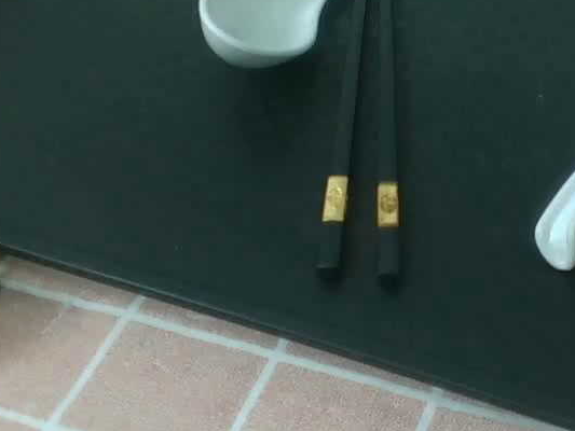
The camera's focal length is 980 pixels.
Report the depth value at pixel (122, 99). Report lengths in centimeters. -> 37.3 cm
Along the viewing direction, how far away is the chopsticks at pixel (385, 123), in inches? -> 13.5 in
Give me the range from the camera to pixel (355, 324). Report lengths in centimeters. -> 28.6 cm
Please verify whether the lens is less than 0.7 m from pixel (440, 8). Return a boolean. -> True
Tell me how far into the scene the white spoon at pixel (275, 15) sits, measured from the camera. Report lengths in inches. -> 15.2 in
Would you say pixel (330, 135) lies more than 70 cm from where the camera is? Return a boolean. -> False
